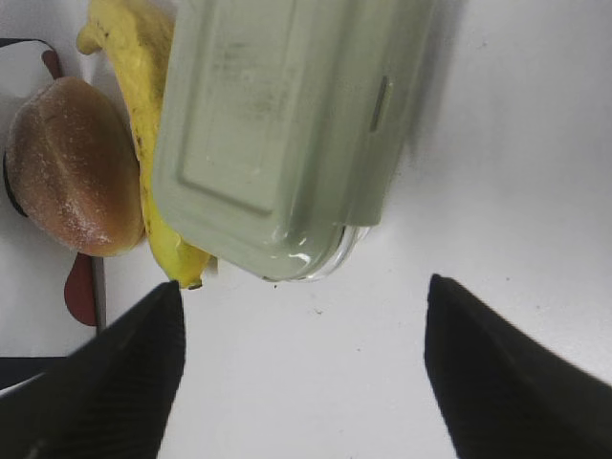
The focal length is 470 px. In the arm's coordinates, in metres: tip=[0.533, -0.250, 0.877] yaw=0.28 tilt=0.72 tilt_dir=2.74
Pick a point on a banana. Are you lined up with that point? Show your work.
Banana: pixel (130, 29)
Going straight down, the gripper lands at: (426, 270)
Offset right in the picture ≈ -0.144 m
Offset up in the picture ≈ 0.121 m
Picture right, in the arm's axes = (cos(yaw), sin(yaw)) = (cos(0.28), sin(0.28)) = (0.961, 0.276)
Picture up, in the arm's axes = (-sin(yaw), cos(yaw)) = (-0.276, 0.961)
Move = offset right × picture right + offset up × picture up = -0.144 × (0.961, 0.276) + 0.121 × (-0.276, 0.961) = (-0.172, 0.077) m
Goal = tip + move = (0.533, -0.250) + (-0.172, 0.077) = (0.361, -0.173) m
Distance to move = √((-0.172)² + 0.077²) = 0.188 m
Lined up (within 0.02 m)? 0.188 ≥ 0.02, so no
